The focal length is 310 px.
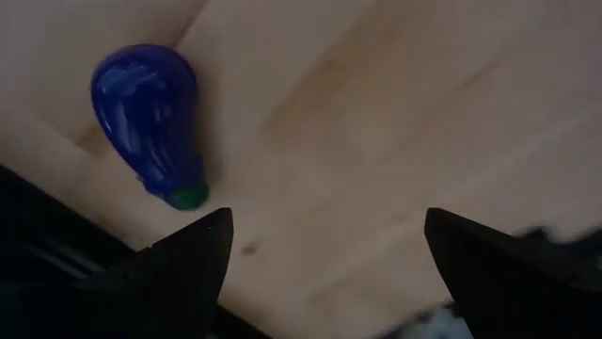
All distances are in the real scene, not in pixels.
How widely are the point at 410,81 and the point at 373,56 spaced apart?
18mm

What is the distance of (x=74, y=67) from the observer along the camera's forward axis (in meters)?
0.14

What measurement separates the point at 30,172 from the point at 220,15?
15.0 centimetres

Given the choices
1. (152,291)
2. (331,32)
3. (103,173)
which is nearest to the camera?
(152,291)

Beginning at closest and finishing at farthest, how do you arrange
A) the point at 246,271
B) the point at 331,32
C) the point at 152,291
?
1. the point at 152,291
2. the point at 331,32
3. the point at 246,271

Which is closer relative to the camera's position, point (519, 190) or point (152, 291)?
point (152, 291)

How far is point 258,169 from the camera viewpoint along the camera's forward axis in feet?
0.52

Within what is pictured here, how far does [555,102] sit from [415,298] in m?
0.13

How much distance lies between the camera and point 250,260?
7.58 inches

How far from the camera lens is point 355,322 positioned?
0.701 feet

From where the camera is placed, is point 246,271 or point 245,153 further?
point 246,271

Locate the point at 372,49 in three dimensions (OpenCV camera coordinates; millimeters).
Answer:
(27, -49, 120)

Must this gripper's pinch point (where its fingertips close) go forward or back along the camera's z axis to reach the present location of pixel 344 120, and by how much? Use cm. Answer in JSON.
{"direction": "forward", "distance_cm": 2.7}

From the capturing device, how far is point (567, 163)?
0.442 ft

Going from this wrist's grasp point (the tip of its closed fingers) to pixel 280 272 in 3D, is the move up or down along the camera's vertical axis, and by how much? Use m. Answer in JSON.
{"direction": "down", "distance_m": 0.045}

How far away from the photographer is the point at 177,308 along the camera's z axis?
2.75 inches

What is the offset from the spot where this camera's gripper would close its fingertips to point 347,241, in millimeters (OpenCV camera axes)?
(16, 20, 66)

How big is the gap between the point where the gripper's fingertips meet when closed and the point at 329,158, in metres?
0.05

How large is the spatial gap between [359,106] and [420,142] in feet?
0.11

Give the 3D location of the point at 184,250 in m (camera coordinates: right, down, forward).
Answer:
(-0.029, 0.019, 0.074)

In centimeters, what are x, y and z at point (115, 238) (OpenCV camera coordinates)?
(-12.0, 4.2, 19.2)

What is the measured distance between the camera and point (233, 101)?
13.9 cm

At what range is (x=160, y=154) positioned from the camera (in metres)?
0.12

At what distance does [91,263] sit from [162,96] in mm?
131

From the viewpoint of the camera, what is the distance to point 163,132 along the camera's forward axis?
12.2 cm

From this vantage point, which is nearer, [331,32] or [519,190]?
[331,32]

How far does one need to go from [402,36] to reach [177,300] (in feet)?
0.38
